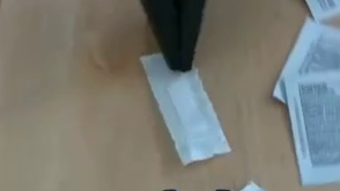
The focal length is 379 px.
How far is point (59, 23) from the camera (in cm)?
19.6
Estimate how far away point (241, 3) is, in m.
0.191
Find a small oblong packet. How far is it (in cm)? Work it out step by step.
Location: (185, 110)
Edge pixels: (162, 114), (207, 94)
Apparent size = sqrt((207 - 162)^2 + (114 - 94)^2) = 49 px
True size ≈ 2.2 cm
Depth = focal length * true size / apparent size = 379 * 2.2 / 49 = 17.0 cm
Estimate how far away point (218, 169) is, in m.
0.156
